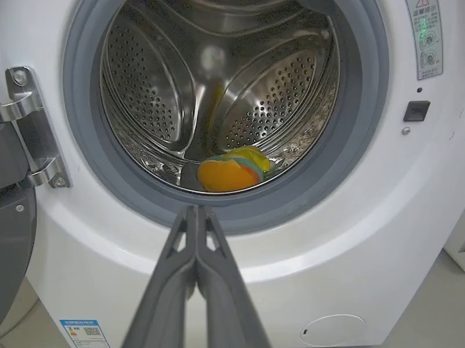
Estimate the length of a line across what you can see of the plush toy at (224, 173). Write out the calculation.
Physical span ≈ 15.8 cm
Opposite edges: (201, 182), (267, 159)
Span in pixels = sqrt((267 - 201)^2 + (182 - 159)^2) = 70 px
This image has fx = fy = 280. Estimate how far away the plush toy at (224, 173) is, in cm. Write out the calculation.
Depth = focal length * physical span / span in pixels = 280 * 15.8 / 70 = 63.2 cm
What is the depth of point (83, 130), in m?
0.318
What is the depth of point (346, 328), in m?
0.499
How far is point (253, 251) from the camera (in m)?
0.419
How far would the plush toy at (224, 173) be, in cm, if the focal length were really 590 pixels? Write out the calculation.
Depth = focal length * physical span / span in pixels = 590 * 15.8 / 70 = 133.2 cm
